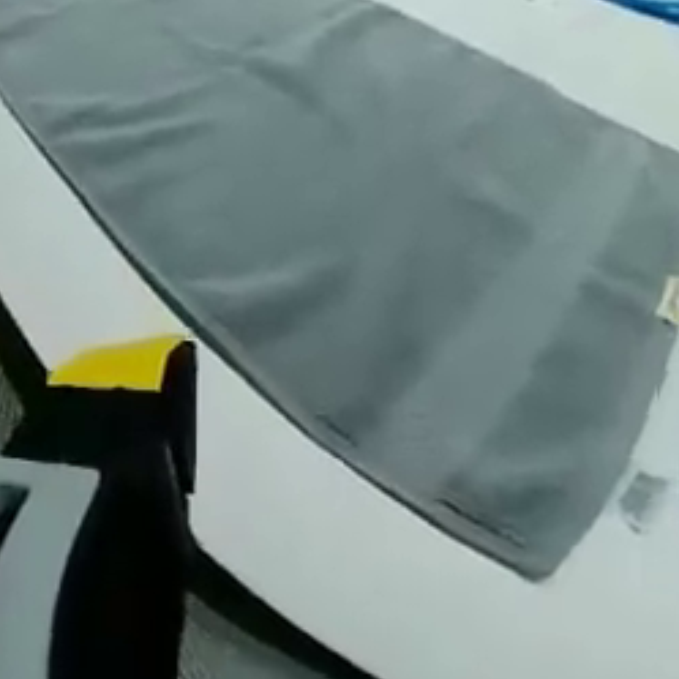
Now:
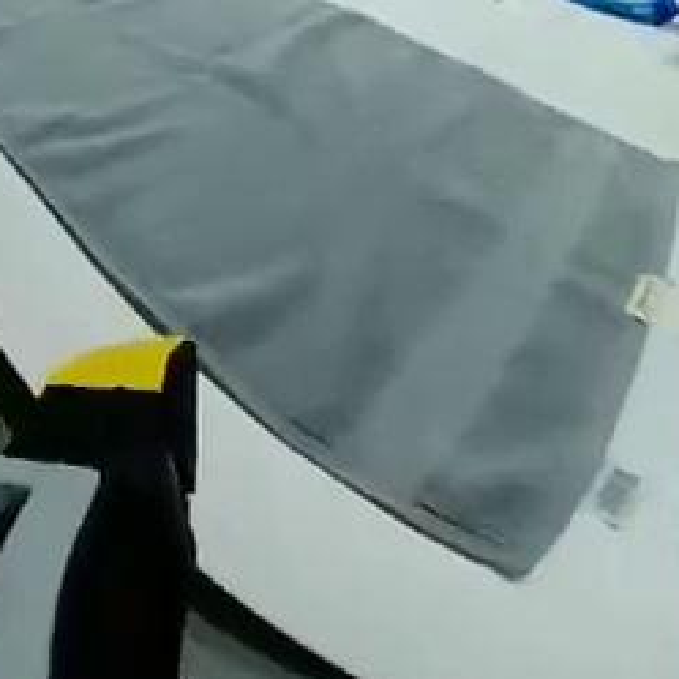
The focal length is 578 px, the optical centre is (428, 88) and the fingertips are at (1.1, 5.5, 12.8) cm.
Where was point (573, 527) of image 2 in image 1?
[596, 529]
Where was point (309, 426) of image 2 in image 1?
[336, 423]
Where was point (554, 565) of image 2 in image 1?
[576, 567]
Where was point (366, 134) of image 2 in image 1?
[400, 131]
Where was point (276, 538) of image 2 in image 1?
[300, 536]
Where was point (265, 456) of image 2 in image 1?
[292, 452]
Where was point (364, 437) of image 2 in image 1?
[389, 435]
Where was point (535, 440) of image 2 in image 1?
[561, 441]
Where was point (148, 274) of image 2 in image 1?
[177, 265]
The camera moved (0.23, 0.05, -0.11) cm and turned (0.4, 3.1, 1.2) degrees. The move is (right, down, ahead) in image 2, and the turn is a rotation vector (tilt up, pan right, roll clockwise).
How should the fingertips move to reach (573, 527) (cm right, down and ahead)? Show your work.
Match in image 1: (596, 529)
Lens distortion: too large to triangulate
Depth by eye ~ 17.8 cm
Right of the camera ~ 5.8 cm
Down from the camera ~ 17.8 cm
From the fingertips = (right, down, depth) - fingertips = (5.8, 17.8, 17.8) - (1.1, 5.5, 12.8) = (4.7, 12.3, 5.0) cm
Between the fingers? no
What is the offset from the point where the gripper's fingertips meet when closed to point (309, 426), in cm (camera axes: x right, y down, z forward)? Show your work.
Match in image 1: (336, 423)
Lens distortion: too large to triangulate
Depth by eye ~ 20.2 cm
Right of the camera ~ -4.8 cm
Down from the camera ~ 13.8 cm
From the fingertips = (right, down, depth) - fingertips = (-4.8, 13.8, 20.2) - (1.1, 5.5, 12.8) = (-5.9, 8.3, 7.4) cm
Between the fingers? no
